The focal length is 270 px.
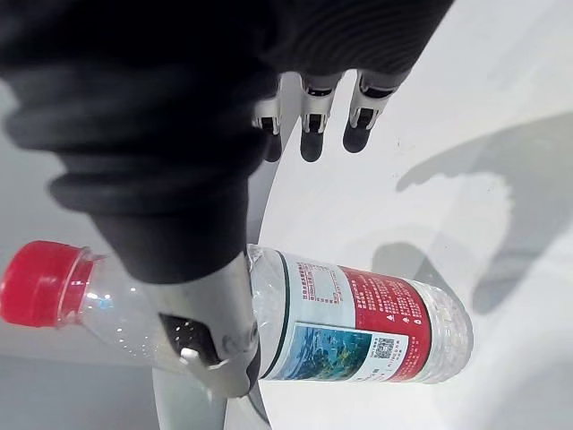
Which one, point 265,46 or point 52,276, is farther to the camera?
point 52,276

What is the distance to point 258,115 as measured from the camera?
0.119 metres

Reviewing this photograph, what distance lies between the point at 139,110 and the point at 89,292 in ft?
0.242

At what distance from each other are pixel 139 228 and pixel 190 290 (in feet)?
0.065

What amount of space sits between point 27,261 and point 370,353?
0.441ft

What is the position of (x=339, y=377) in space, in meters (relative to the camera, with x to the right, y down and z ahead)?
(0.026, 0.068, 0.120)

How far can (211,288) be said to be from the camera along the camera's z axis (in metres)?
0.068

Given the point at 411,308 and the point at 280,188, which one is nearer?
the point at 411,308

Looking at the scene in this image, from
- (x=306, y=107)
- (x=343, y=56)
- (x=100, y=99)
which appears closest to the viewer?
(x=100, y=99)

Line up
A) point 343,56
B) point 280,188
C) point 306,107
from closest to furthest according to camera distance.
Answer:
point 343,56, point 306,107, point 280,188

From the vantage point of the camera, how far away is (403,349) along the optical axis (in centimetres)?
12.4

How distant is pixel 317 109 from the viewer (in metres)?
0.146

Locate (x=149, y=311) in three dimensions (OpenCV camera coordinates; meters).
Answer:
(-0.042, 0.027, 0.085)

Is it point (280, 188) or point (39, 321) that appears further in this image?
point (280, 188)

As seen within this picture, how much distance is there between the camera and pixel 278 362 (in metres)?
0.102

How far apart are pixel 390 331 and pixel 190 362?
0.290ft

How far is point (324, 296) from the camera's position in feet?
0.374

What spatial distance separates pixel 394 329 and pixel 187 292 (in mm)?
98

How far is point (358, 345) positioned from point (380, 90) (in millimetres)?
107

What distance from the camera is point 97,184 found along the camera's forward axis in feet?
0.158

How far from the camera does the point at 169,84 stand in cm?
4.1

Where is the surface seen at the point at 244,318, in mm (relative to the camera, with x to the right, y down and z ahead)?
(-11, 28, 80)

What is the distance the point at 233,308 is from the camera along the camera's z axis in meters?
0.075
